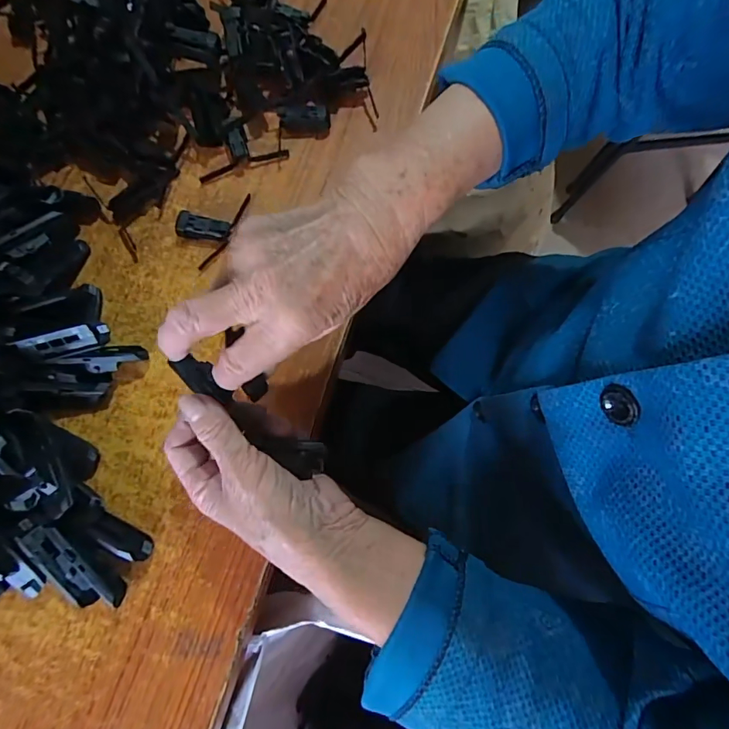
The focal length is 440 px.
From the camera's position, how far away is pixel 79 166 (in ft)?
1.329

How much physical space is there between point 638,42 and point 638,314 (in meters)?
0.152

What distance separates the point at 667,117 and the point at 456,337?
252 mm

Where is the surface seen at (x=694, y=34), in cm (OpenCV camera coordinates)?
(17.1, -17.1, 22.8)

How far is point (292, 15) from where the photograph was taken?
0.444 meters

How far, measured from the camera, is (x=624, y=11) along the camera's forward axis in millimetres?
247

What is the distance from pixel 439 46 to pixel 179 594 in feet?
1.787

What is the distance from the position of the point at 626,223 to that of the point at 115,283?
3.578 feet

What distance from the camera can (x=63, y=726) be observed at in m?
0.287

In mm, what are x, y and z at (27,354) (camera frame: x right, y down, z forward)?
(-247, -8, 323)

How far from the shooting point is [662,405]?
193 mm

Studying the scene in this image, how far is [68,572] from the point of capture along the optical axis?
0.294 m

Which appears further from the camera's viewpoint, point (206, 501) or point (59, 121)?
point (59, 121)

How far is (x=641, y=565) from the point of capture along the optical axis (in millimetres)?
204

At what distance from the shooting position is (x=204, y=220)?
380mm

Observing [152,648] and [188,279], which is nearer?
[152,648]

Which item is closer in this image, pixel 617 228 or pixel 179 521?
pixel 179 521

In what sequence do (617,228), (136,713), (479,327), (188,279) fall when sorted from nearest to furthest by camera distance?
(136,713), (188,279), (479,327), (617,228)

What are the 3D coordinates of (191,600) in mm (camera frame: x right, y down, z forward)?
(-121, 166, 309)

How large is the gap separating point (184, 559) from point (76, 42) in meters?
0.494

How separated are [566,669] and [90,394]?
36.0 centimetres

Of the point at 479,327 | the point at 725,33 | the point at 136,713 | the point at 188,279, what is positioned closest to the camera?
the point at 725,33

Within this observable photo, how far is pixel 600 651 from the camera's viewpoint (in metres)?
0.246
